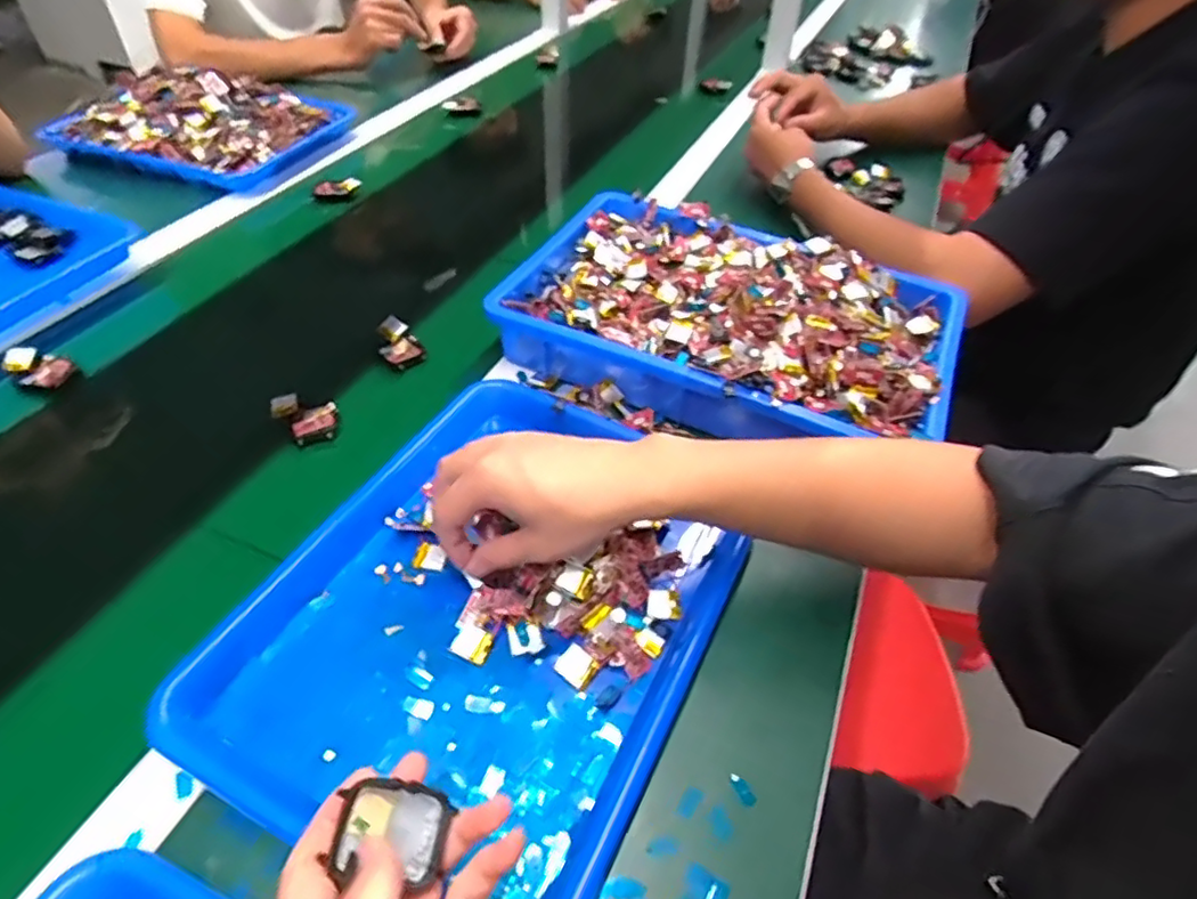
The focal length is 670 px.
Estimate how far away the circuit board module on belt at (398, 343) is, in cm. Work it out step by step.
Endpoints: (382, 321), (415, 365)
Actual size ≈ 5.0 cm
Size in the image = √((415 - 382)² + (365 - 321)²) = 55 px
Depth = focal length × actual size / size in the image = 670 × 5.0 / 55 = 60.9 cm
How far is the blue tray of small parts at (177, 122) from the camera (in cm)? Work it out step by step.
Endpoints: (39, 136), (355, 112)
Actual size ≈ 41.6 cm
Size in the image = √((355 - 39)² + (136 - 112)²) = 317 px
Depth = focal length × actual size / size in the image = 670 × 41.6 / 317 = 87.9 cm
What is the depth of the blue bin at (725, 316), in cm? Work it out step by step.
Endpoints: (484, 300), (950, 408)
Actual size ≈ 42.9 cm
Size in the image = √((950 - 484)² + (408 - 300)²) = 478 px
Depth = focal length × actual size / size in the image = 670 × 42.9 / 478 = 60.1 cm
